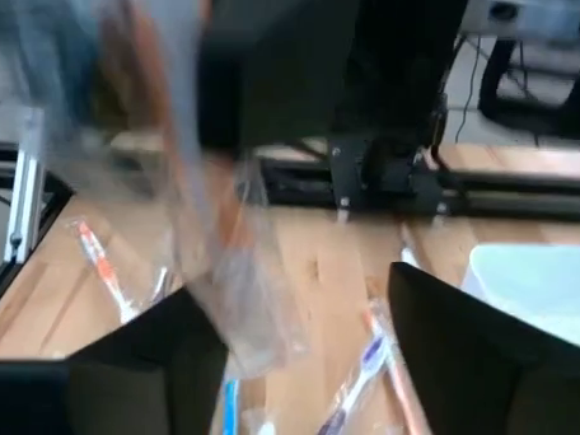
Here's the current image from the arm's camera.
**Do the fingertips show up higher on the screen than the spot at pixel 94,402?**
Yes

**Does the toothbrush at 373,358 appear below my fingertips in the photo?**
Yes

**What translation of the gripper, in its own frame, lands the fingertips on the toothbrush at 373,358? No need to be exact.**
Right by 7 centimetres, down by 17 centimetres, forward by 16 centimetres

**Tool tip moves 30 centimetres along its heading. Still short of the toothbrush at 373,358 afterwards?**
No

